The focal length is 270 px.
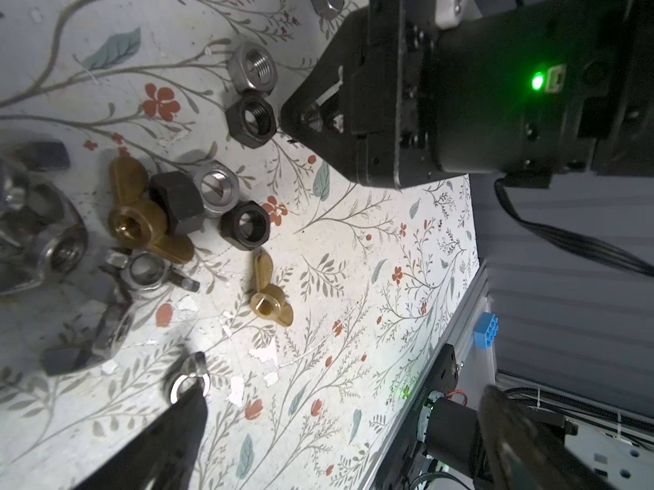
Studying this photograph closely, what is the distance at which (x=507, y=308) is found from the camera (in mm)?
535

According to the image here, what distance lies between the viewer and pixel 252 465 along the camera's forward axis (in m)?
0.174

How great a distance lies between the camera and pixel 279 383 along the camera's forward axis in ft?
0.613

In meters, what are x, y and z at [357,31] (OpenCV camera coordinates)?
(0.013, -0.085, 0.117)

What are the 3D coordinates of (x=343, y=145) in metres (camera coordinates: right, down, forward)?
(0.009, -0.046, 0.137)

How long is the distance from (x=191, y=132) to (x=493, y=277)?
1.848ft

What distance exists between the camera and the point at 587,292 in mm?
430

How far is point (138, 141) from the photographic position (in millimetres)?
129

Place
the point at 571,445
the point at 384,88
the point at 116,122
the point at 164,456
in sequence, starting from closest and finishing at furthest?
1. the point at 164,456
2. the point at 384,88
3. the point at 116,122
4. the point at 571,445

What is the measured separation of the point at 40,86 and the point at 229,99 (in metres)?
0.074

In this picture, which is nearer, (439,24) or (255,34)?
(439,24)

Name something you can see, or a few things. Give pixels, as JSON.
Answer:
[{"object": "small silver ring", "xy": [183, 384]}]

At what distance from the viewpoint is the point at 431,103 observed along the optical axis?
11.1 centimetres

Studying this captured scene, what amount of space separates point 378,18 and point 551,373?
2.280 ft

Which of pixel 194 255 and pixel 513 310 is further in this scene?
pixel 513 310

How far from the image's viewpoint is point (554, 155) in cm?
9.2

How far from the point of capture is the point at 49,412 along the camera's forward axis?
0.112 m

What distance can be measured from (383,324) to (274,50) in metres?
0.230
